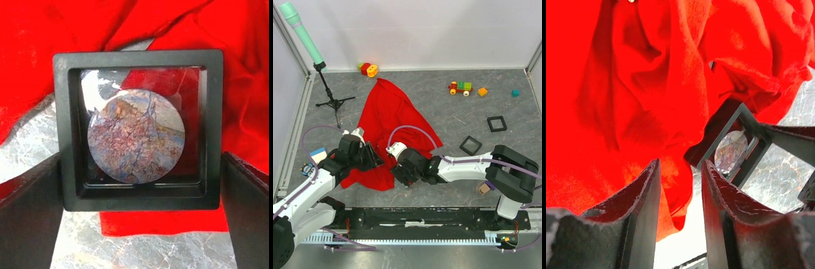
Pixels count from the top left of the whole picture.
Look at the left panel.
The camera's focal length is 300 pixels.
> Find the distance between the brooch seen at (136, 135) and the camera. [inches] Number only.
5.2
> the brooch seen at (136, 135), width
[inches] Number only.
1.7
